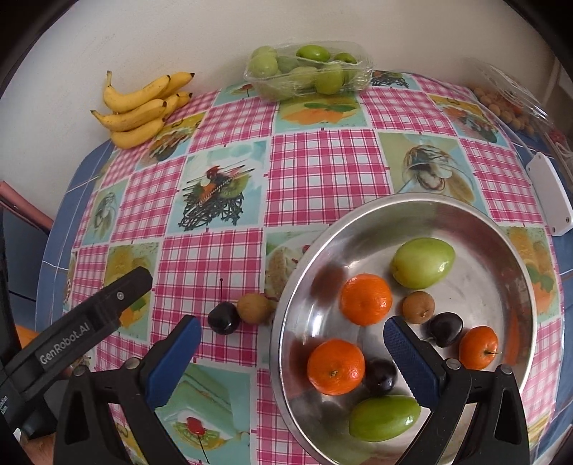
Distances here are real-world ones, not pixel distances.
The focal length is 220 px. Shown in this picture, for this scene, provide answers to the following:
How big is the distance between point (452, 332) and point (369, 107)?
0.281 metres

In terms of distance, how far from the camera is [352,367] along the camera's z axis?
12.3 cm

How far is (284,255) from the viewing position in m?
0.192

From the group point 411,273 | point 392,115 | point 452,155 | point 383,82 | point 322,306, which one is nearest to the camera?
point 411,273

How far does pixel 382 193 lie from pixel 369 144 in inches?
2.68

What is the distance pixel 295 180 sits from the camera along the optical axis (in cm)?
21.6

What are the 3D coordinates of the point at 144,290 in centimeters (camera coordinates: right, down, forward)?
(-10.3, 2.7, 12.9)

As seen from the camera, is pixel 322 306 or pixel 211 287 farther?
pixel 211 287

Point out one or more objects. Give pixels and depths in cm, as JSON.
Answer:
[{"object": "longan", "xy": [253, 308], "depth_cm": 15.8}, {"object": "metal bowl", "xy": [361, 218], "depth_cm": 15.6}]

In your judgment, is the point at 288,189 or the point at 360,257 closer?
the point at 360,257

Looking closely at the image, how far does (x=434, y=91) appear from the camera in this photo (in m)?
0.241

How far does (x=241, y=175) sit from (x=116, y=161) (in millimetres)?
349

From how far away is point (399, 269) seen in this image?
0.145 meters

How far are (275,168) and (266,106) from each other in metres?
0.143

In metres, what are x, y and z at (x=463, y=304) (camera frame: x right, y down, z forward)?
(0.152, 0.046, 0.145)

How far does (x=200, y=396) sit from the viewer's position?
15.9 centimetres

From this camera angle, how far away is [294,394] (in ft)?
0.424

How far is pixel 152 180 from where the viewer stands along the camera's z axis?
0.880ft
